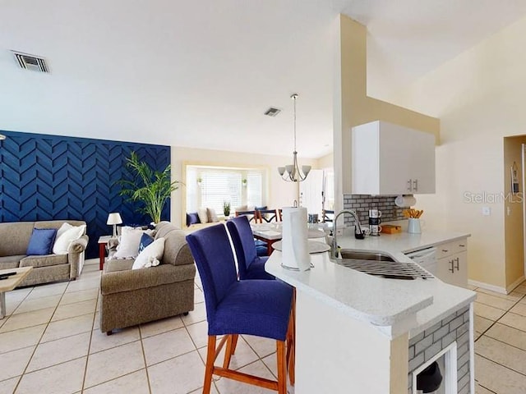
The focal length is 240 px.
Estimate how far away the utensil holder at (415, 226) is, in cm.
268.1
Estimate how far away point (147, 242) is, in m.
3.16
